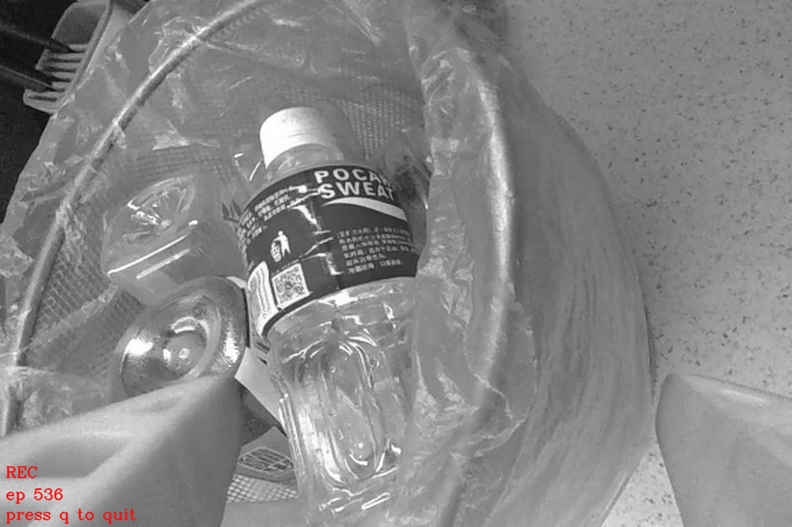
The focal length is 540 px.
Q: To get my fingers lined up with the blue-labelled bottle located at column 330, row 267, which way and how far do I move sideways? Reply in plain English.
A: For the blue-labelled bottle located at column 330, row 267: 3.7 cm left.
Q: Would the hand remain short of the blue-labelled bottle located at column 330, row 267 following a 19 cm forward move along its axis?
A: no
